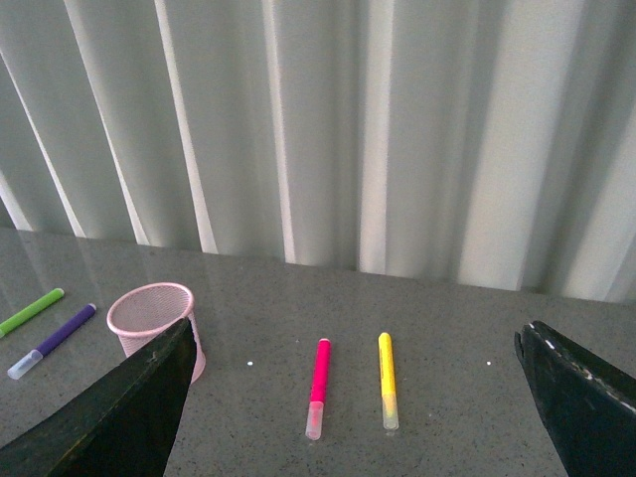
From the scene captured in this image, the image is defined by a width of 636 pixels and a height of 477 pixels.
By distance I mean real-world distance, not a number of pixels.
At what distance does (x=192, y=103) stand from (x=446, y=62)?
36.2 cm

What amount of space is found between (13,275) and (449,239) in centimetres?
75.2

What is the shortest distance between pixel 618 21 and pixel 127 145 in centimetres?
70.8

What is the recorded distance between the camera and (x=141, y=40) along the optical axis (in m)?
0.60

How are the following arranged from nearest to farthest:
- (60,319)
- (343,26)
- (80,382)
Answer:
(80,382), (343,26), (60,319)

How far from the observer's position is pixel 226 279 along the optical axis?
661mm

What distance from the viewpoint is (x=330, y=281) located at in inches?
25.53

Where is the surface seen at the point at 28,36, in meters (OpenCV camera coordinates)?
(-0.460, -0.329, 0.623)

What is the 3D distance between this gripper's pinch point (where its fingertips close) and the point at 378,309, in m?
0.49

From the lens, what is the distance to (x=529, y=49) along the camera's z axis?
1.517ft

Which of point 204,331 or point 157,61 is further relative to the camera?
point 157,61

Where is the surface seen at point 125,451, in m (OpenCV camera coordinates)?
(-0.035, 0.038, 0.072)

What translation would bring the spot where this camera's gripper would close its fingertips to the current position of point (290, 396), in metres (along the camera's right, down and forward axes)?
(-0.039, 0.150, 0.347)

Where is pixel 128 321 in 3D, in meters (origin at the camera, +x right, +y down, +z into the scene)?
(-0.216, 0.089, 0.449)

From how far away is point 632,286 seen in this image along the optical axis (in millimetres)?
576

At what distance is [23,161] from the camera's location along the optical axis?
770mm

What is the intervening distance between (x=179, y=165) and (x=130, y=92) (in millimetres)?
136

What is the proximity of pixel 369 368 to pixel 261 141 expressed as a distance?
39.3 cm

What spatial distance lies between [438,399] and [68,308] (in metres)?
0.55

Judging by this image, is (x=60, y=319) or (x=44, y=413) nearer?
(x=44, y=413)

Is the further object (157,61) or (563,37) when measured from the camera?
(157,61)

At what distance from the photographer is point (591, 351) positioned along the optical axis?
49.6cm

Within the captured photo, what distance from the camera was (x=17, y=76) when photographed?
642 millimetres

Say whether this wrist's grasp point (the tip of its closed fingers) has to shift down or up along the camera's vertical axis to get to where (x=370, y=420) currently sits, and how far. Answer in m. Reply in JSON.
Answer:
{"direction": "down", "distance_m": 0.165}

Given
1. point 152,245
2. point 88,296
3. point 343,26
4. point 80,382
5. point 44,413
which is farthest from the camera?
point 152,245

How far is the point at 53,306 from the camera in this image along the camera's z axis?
1.993 ft

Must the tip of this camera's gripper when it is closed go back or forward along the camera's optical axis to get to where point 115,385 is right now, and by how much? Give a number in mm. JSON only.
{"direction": "back", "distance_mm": 27}
